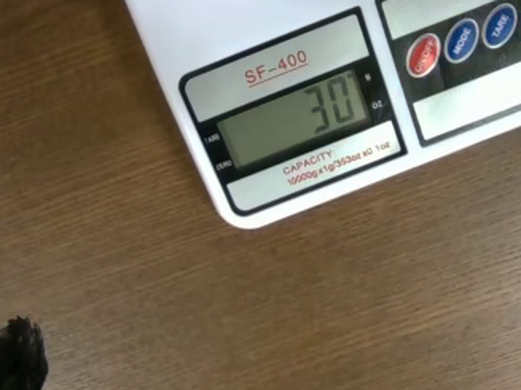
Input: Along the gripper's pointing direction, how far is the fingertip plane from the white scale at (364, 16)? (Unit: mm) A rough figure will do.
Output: 114mm.
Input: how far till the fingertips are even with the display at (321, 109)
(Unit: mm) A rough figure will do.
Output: 107mm.
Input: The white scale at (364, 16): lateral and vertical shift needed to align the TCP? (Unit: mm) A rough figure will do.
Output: 24mm to the right, 43mm up.
